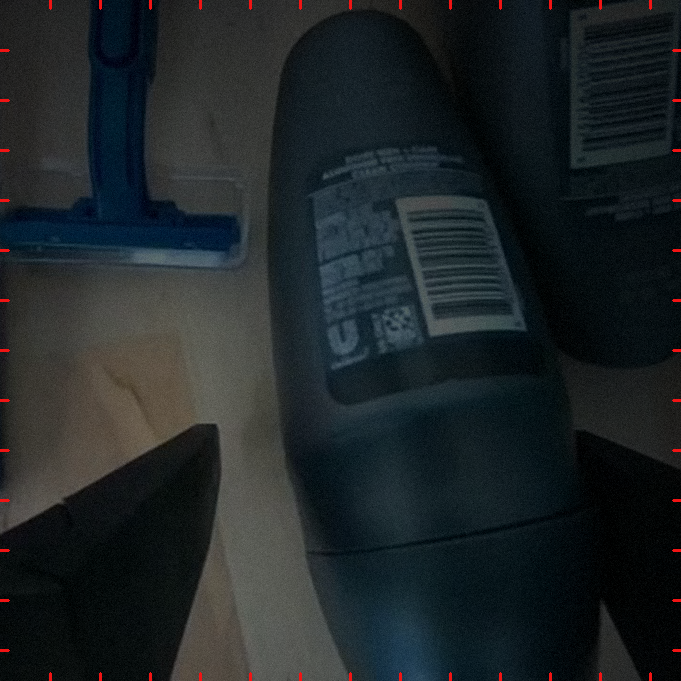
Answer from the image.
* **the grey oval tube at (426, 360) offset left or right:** right by 0.002 meters
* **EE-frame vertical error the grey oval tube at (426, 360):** up by 0.026 meters
